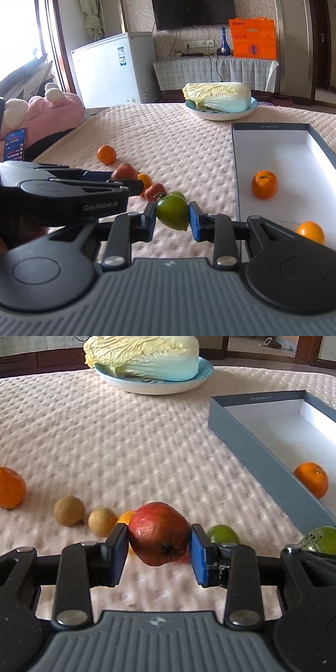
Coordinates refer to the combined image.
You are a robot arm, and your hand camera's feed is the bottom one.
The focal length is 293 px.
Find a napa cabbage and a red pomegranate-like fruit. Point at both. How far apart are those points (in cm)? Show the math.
Napa cabbage: pixel (144, 354), depth ≈ 44.6 cm
Red pomegranate-like fruit: pixel (158, 537), depth ≈ 14.0 cm
Offset in the image plane ≈ 21.1 cm
Depth offset = 44.6 - 14.0 = 30.6 cm
Distance = √(offset in the image plane² + depth offset²) = √(21.1² + 30.6²) = 37.2 cm
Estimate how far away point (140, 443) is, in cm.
33.9
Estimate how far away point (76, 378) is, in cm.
49.9
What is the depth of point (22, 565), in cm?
8.3
